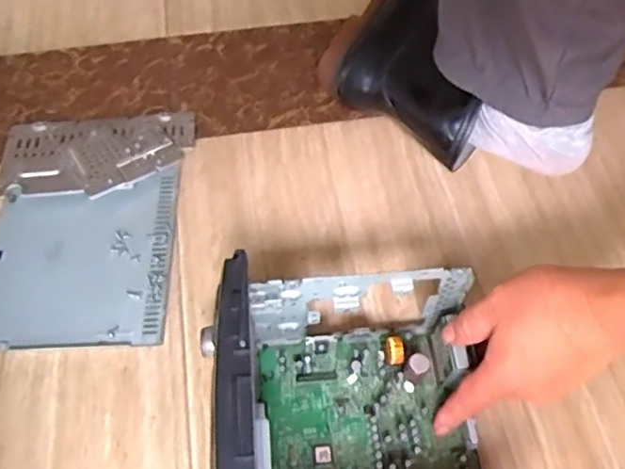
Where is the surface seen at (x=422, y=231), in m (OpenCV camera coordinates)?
(0.099, -0.003, 0.562)

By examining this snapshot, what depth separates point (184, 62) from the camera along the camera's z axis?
682mm

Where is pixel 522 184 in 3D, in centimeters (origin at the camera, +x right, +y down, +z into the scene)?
(19.8, -4.7, 58.3)

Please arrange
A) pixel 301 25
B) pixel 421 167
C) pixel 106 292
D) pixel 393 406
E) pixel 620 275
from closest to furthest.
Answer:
pixel 620 275, pixel 393 406, pixel 106 292, pixel 421 167, pixel 301 25

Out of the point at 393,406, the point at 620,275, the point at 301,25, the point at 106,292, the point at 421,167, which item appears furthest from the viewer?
the point at 301,25

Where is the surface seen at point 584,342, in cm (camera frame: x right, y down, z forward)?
(16.3, 6.4, 36.8)

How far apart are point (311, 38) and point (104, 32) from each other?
0.232 meters

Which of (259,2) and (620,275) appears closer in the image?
(620,275)

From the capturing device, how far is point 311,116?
0.641 meters

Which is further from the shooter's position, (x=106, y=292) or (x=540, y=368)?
(x=106, y=292)

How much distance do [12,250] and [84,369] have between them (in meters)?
0.135

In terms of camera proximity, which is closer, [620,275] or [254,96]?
[620,275]

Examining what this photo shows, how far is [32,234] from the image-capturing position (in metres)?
0.564

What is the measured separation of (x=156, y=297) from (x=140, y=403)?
0.292ft

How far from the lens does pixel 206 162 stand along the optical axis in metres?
0.613

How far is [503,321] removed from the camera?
388mm

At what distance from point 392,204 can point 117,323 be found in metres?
0.262

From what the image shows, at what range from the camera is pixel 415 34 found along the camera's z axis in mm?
594

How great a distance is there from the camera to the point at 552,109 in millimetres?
503

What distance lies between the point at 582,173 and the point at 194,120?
0.383m

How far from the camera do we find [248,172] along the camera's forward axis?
1.978 feet

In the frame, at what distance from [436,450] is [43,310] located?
13.13 inches

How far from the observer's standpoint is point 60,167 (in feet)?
1.950
